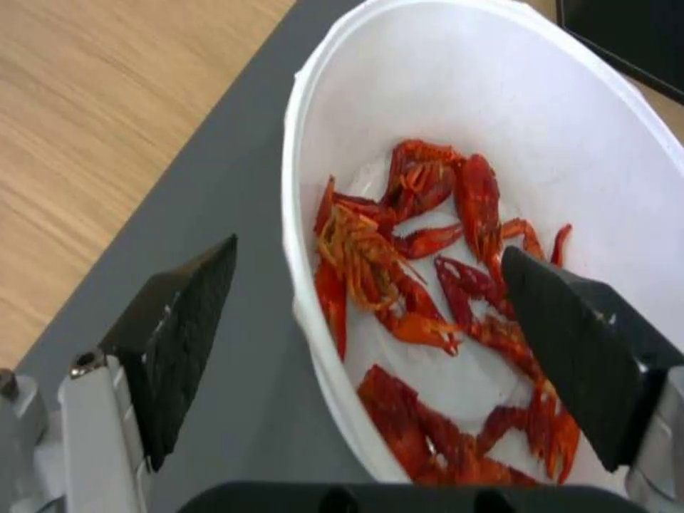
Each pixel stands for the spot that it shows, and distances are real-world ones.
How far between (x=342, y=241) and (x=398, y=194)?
0.061 m

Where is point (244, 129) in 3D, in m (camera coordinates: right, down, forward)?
(-0.070, -0.071, 0.251)

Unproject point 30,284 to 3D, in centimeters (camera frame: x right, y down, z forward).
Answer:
(-16.8, 1.0, 18.7)

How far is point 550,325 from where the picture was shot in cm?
10.7

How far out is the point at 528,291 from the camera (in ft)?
0.383

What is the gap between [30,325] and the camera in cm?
18.0

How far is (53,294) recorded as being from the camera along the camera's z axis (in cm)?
18.7

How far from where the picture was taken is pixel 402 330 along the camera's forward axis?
209 mm

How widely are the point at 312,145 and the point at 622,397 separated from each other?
0.147 meters

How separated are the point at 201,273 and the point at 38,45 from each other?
248 mm

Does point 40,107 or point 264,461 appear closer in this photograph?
point 264,461

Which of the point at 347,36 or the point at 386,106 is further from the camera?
the point at 386,106

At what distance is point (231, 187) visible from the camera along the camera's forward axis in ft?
0.761

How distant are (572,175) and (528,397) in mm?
115

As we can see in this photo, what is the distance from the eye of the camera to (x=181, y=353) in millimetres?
89

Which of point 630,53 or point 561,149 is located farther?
point 630,53

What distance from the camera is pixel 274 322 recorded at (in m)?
0.207
